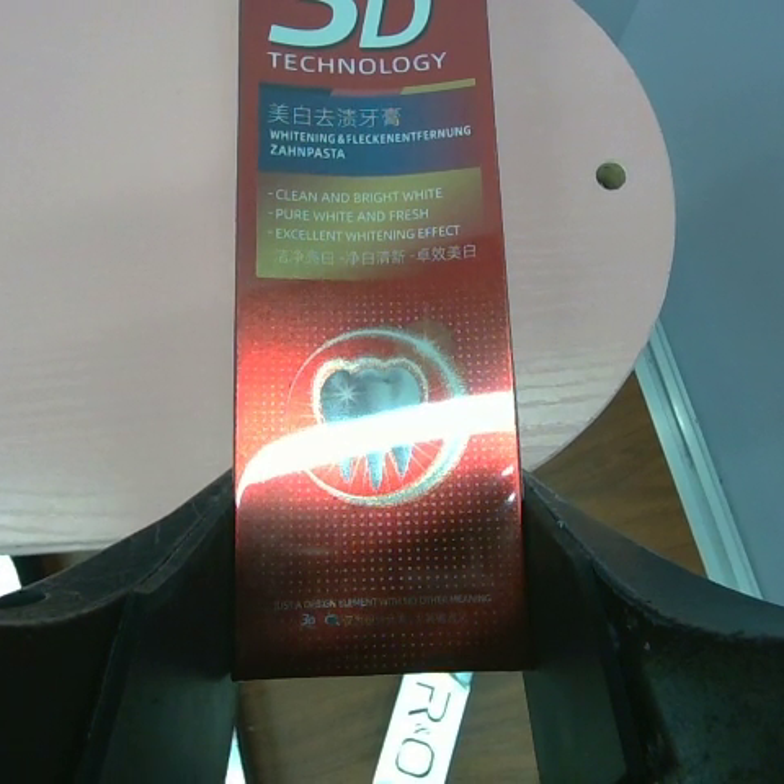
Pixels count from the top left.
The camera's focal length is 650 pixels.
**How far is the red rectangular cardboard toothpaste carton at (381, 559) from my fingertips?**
Around 3.3 centimetres

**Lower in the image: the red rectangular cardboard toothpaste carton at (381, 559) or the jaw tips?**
The red rectangular cardboard toothpaste carton at (381, 559)

